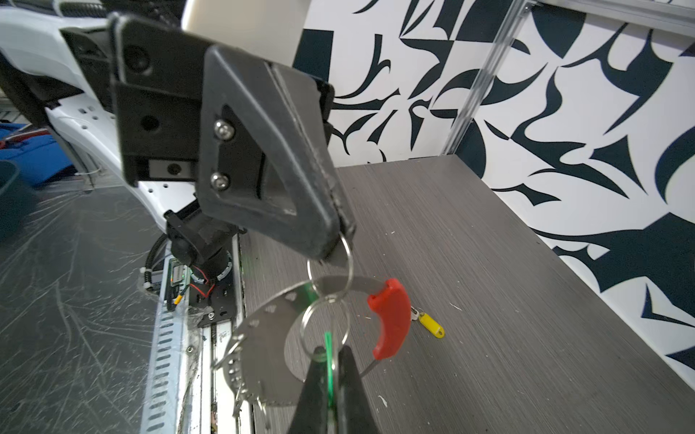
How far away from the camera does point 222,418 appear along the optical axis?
0.317 m

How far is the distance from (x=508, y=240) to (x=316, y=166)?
2.241 feet

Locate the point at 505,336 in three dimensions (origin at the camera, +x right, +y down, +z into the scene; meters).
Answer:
(0.312, 0.197, 0.435)

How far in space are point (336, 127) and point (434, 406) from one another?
62.3 cm

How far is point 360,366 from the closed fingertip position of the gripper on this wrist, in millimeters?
327

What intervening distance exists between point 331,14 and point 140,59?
0.555 m

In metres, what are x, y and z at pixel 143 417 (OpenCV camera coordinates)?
(-0.236, 0.234, 0.306)

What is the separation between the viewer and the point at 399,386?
364 millimetres

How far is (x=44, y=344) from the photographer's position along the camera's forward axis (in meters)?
0.341

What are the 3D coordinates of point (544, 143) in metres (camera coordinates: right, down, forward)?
(0.534, -0.179, 0.607)

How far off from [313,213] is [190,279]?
429 millimetres

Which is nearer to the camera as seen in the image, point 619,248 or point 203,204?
point 203,204

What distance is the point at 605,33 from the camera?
485 mm

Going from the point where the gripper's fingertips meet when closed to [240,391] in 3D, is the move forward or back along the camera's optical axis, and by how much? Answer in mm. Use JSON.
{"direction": "forward", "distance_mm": 17}

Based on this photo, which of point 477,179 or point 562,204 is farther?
point 477,179

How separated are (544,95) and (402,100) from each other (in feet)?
1.102

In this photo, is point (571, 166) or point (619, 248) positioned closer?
point (619, 248)

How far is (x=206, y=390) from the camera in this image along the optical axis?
1.096ft

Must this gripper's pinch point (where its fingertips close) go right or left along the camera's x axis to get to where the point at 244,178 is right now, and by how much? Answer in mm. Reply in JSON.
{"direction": "left", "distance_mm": 38}

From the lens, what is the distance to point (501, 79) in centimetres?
68.5

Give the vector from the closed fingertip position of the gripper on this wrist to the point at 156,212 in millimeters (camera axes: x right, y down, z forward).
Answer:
(-233, -60, 231)

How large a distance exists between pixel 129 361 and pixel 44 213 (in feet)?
1.218

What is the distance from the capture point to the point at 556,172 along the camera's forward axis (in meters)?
0.592

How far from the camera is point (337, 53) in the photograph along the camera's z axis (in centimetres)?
56.4

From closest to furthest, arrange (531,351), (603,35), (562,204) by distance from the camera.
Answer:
1. (531,351)
2. (603,35)
3. (562,204)

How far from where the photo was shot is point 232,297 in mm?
413

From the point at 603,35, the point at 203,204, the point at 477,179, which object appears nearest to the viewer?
the point at 203,204
